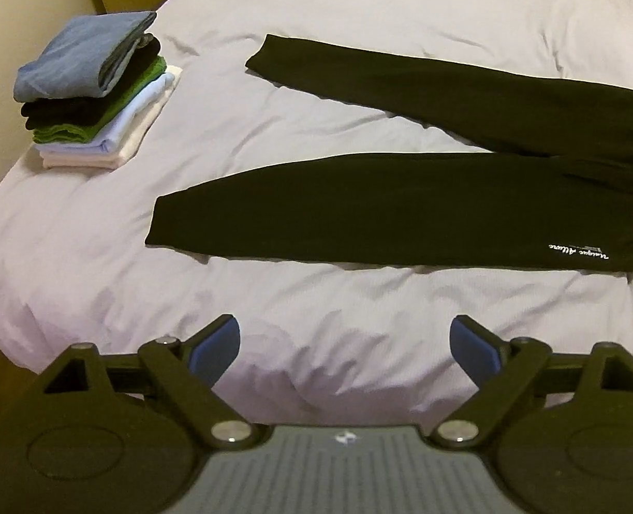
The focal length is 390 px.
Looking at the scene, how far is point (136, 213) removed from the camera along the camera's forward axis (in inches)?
23.12

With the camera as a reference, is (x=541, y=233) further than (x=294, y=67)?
No

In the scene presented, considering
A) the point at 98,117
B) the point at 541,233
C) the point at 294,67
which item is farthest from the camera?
the point at 294,67

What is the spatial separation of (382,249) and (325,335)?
13.5cm

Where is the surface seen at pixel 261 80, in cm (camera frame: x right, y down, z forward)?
(-12.1, -36.4, 75.0)

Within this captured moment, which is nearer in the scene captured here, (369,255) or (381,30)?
(369,255)

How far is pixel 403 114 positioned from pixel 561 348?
48.0 centimetres

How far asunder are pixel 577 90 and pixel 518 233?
1.300 feet

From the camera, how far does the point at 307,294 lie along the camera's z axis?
0.484 meters

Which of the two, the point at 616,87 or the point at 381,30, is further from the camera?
the point at 381,30

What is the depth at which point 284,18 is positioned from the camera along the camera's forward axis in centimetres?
85.2

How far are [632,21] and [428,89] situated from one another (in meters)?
0.792

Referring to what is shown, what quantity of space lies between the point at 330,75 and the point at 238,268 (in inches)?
17.85

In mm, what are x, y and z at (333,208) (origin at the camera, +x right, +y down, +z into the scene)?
(23, -68, 541)

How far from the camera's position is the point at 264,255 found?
1.711ft

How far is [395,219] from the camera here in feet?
1.713

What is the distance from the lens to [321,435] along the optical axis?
0.211 ft

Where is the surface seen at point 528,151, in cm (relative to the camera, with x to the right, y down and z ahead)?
(36.3, -17.9, 58.2)

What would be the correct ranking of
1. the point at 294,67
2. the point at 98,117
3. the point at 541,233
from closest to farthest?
the point at 541,233 → the point at 98,117 → the point at 294,67

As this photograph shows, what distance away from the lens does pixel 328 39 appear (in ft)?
2.653

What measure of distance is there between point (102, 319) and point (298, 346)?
293 millimetres

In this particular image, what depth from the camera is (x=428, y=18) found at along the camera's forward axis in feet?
2.809

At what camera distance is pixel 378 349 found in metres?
0.443
